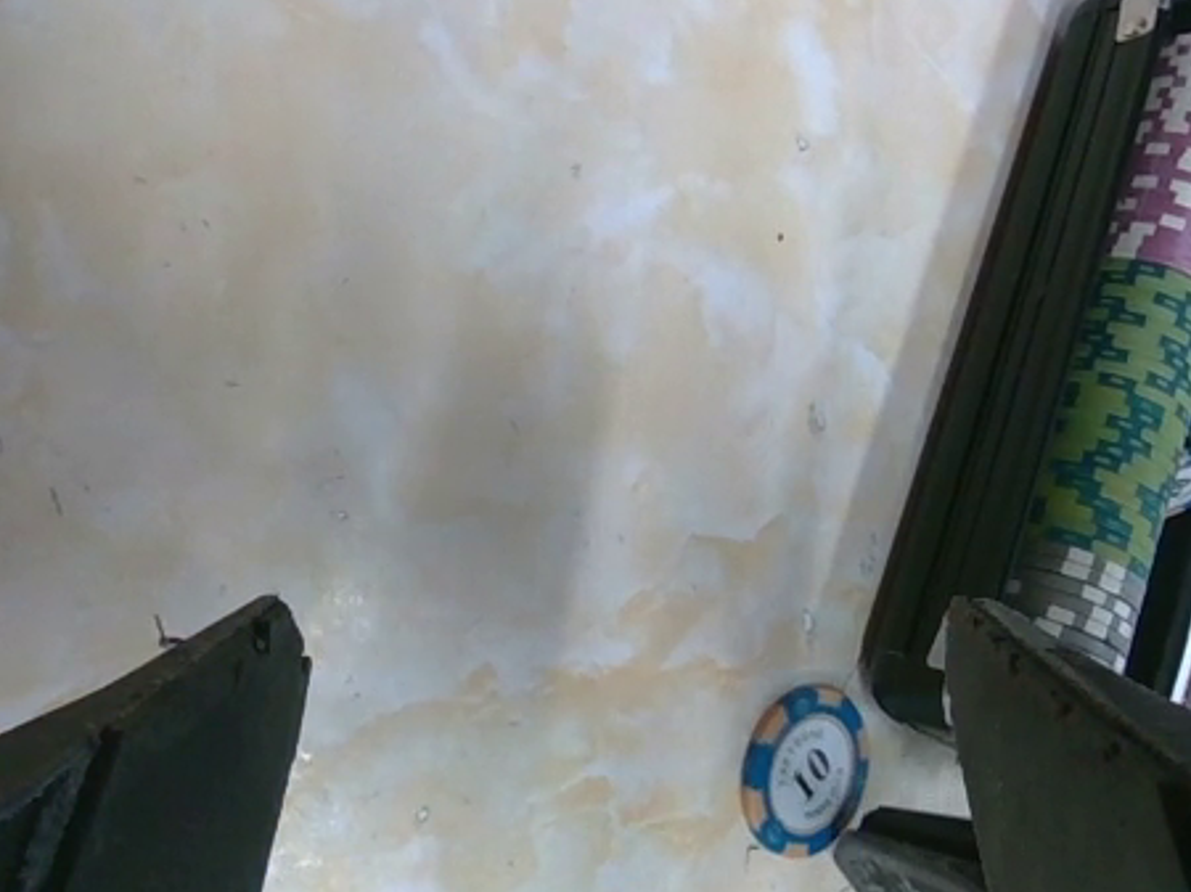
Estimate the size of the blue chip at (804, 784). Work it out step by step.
Actual span ~ 4.0 cm
Edges: (804, 686), (804, 856)
Span in the image = 856 - 686 = 170 px
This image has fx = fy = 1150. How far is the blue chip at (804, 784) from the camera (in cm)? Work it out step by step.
Depth = focal length * actual span / span in the image = 1150 * 4.0 / 170 = 27.1 cm
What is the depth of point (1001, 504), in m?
0.261
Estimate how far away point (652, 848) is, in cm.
24.1
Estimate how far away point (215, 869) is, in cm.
11.6
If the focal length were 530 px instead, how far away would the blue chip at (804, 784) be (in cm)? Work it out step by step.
Depth = focal length * actual span / span in the image = 530 * 4.0 / 170 = 12.5 cm
